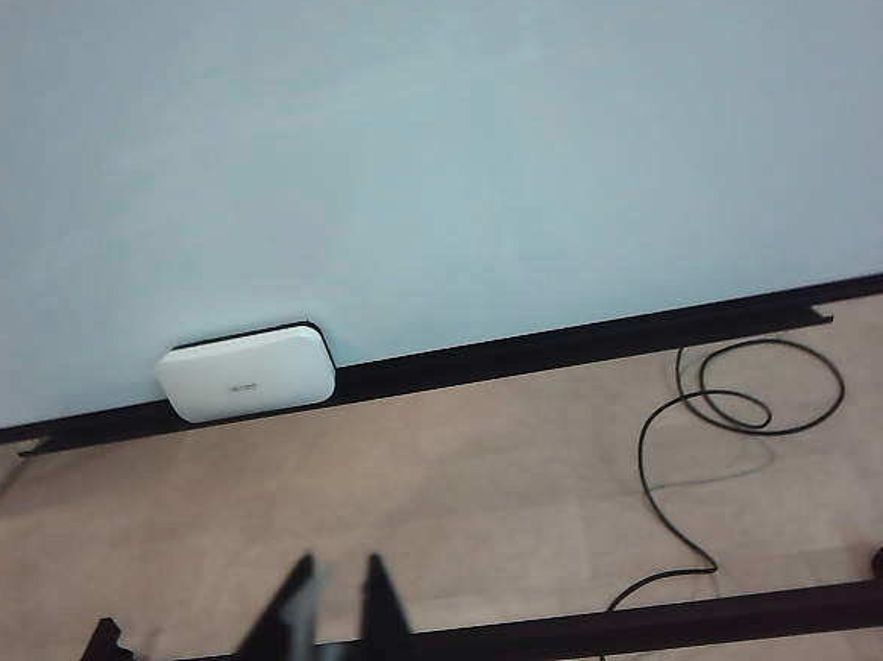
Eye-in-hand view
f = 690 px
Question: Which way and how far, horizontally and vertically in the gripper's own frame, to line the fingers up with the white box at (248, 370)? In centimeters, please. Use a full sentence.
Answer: In the tool frame, pointing the fingers straight at the white box at (248, 370) calls for a shift of 11.3cm left and 22.8cm down.

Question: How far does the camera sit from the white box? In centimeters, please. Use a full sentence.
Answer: The estimated depth of the white box from the camera is 50.3cm.

